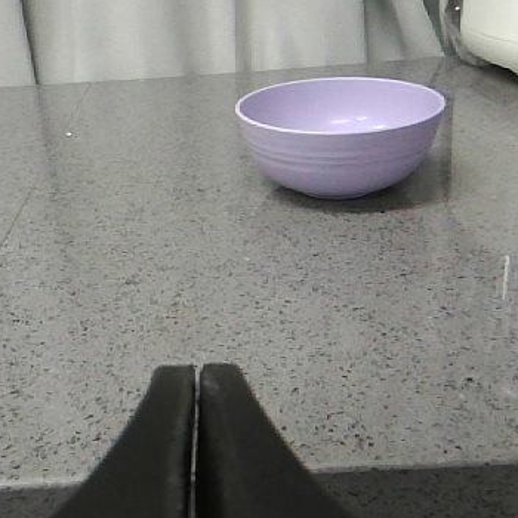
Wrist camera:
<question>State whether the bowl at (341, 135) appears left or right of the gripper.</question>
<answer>Right.</answer>
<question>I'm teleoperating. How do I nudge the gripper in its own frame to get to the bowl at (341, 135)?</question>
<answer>Right: 86 millimeters / down: 29 millimeters / forward: 321 millimeters.</answer>
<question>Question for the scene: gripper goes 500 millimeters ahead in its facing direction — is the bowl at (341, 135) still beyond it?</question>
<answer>No.</answer>
